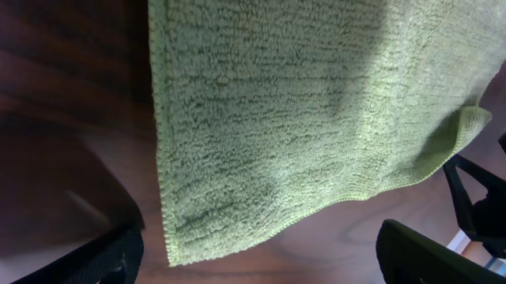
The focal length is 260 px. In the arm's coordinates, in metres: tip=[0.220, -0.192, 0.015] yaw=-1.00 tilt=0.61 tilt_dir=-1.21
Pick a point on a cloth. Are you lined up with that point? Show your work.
Cloth: at (317, 93)
Where the gripper would land if it went straight down: (230, 205)
Offset right in the picture ≈ 0.050 m
Offset up in the picture ≈ 0.037 m
Picture right, in the arm's axes = (cos(yaw), sin(yaw)) = (cos(-1.00), sin(-1.00)) = (0.540, -0.841)
Picture up, in the arm's axes = (-sin(yaw), cos(yaw)) = (0.841, 0.540)
Move = offset right × picture right + offset up × picture up = 0.050 × (0.540, -0.841) + 0.037 × (0.841, 0.540) = (0.058, -0.022) m
Goal = tip + move = (0.220, -0.192) + (0.058, -0.022) = (0.278, -0.214) m
Distance to move = √(0.058² + (-0.022)²) = 0.062 m
Lined up (within 0.02 m)? 0.062 ≥ 0.02, so no
